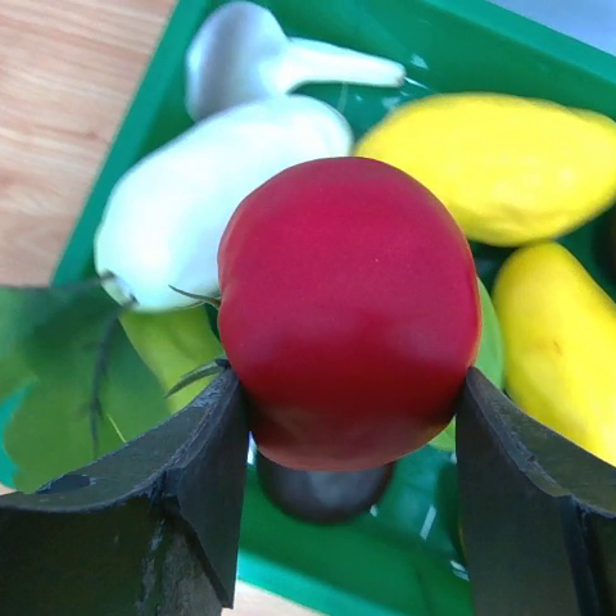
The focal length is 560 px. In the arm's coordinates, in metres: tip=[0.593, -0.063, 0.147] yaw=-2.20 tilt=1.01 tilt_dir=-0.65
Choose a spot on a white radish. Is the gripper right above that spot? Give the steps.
White radish: at (181, 191)
Spot straight below the gripper: (357, 378)
Error right in the picture ≈ -0.061 m
Error up in the picture ≈ 0.065 m
Picture right, in the arm's axes = (cos(yaw), sin(yaw)) = (cos(-2.20), sin(-2.20)) = (-0.589, -0.808)
Picture up, in the arm's axes = (-sin(yaw), cos(yaw)) = (0.808, -0.589)
Move = error right × picture right + error up × picture up = -0.061 × (-0.589, -0.808) + 0.065 × (0.808, -0.589) = (0.088, 0.011) m
Target = tip + move = (0.593, -0.063) + (0.088, 0.011) = (0.681, -0.052) m
Distance to move = √(0.088² + 0.011²) = 0.089 m
Lined up (within 0.02 m)? 0.089 ≥ 0.02, so no
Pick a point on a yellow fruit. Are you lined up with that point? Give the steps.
Yellow fruit: at (521, 159)
Spot straight below the gripper: (357, 378)
Error right in the picture ≈ 0.067 m
Error up in the picture ≈ 0.088 m
Picture right, in the arm's axes = (cos(yaw), sin(yaw)) = (cos(-2.20), sin(-2.20)) = (-0.589, -0.808)
Picture up, in the arm's axes = (-sin(yaw), cos(yaw)) = (0.808, -0.589)
Move = error right × picture right + error up × picture up = 0.067 × (-0.589, -0.808) + 0.088 × (0.808, -0.589) = (0.032, -0.106) m
Target = tip + move = (0.593, -0.063) + (0.032, -0.106) = (0.625, -0.169) m
Distance to move = √(0.032² + (-0.106)²) = 0.111 m
Lined up (within 0.02 m)? 0.111 ≥ 0.02, so no
